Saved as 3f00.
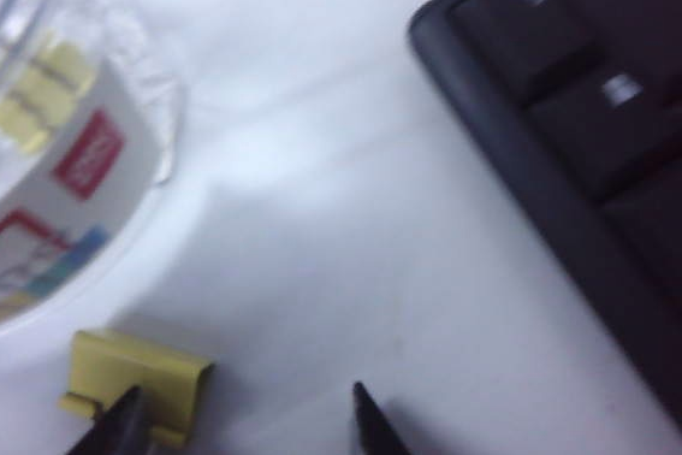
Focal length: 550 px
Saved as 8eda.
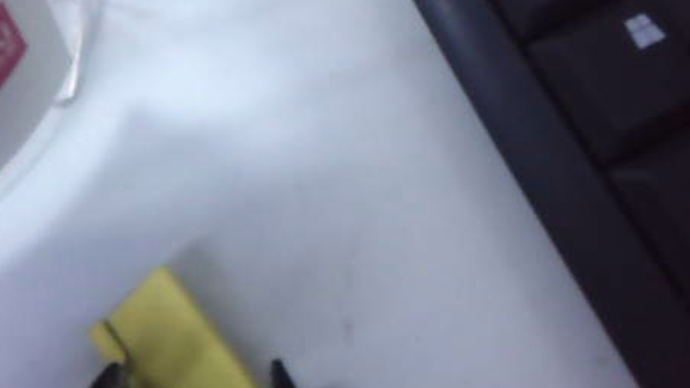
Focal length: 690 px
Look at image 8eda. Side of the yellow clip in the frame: left.
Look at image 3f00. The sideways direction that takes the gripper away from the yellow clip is right.
